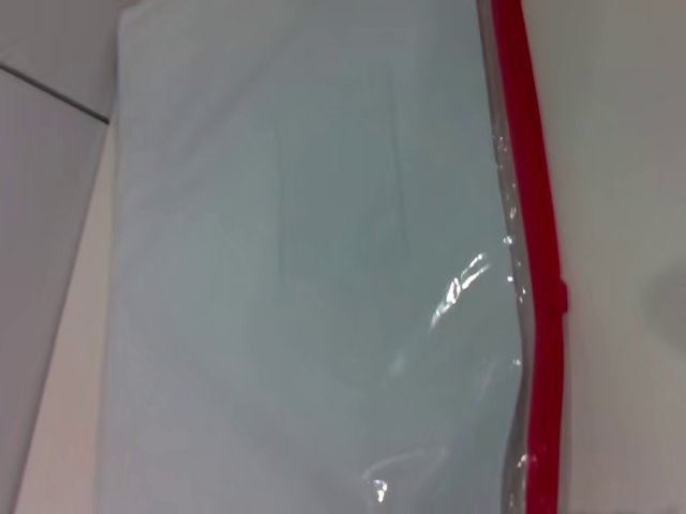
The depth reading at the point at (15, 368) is 35.7 cm.
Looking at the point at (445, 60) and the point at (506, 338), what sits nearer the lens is the point at (506, 338).
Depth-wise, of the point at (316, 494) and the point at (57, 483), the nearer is the point at (316, 494).
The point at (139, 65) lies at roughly 40.5 cm from the camera.
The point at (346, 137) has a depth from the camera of 30.3 cm.
